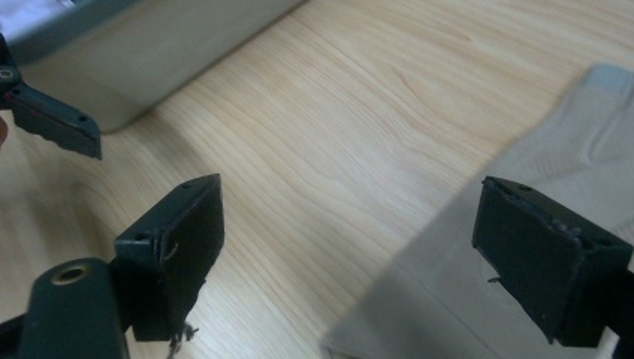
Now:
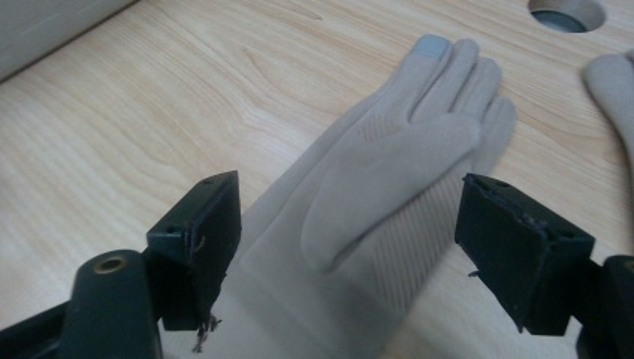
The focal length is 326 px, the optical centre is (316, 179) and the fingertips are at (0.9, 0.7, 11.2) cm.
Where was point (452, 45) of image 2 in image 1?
[630, 76]
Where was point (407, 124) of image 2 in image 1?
[589, 162]
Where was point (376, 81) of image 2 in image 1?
[535, 109]
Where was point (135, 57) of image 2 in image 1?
[288, 72]
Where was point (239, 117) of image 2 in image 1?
[398, 137]
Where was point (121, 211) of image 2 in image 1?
[296, 221]
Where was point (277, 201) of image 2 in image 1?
[451, 227]
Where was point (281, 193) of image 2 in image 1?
[455, 220]
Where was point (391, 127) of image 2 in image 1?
[569, 163]
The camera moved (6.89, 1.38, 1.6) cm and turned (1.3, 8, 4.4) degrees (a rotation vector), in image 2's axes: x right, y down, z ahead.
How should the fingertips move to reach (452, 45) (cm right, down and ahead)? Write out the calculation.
In image 1: (630, 76)
Lens distortion: small
With the camera's turn undone = (630, 76) rotated by (-1.3, -8, -4.4) degrees = (543, 75)
Parallax in x = 543 − 452 = 91 px
Pixels from centre = 543 − 316 = 227 px
Depth = (focal length × move right − pixels from centre × move ahead) ÷ parallax = (326 × 6.89 − 227 × 1.6) ÷ 91 = (2246.14 − 363.2) ÷ 91 = 1882.94 ÷ 91 = 20.7 cm
Right of the camera = (x − centre x) × depth ÷ focal length = (452 − 316) × 20.7 ÷ 326 = 8.6 cm
Down from the camera = (y − centre y) × depth ÷ focal length = (45 − 179) × 20.7 ÷ 326 = -8.5 cm
From the fingertips = (right, down, depth) − fingertips = (8.6, -8.5, 20.7) − (0.9, 0.7, 11.2) = (7.7, -9.2, 9.5) cm
Would closing now pinch that exact spot? no
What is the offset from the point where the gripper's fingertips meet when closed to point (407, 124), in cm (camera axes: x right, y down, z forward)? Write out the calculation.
In image 1: (589, 162)
Lens distortion: small
With the camera's turn undone = (589, 162) rotated by (-1.3, -8, -4.4) degrees = (517, 153)
Parallax in x = 517 − 407 = 110 px
Pixels from centre = 517 − 316 = 201 px
Depth = (focal length × move right − pixels from centre × move ahead) ÷ parallax = (326 × 6.89 − 201 × 1.6) ÷ 110 = (2246.14 − 321.6) ÷ 110 = 1924.54 ÷ 110 = 17.5 cm
Right of the camera = (x − centre x) × depth ÷ focal length = (407 − 316) × 17.5 ÷ 326 = 4.9 cm
Down from the camera = (y − centre y) × depth ÷ focal length = (124 − 179) × 17.5 ÷ 326 = -3.0 cm
From the fingertips = (right, down, depth) − fingertips = (4.9, -3.0, 17.5) − (0.9, 0.7, 11.2) = (4.0, -3.7, 6.3) cm
Would closing now pinch that exact spot? no
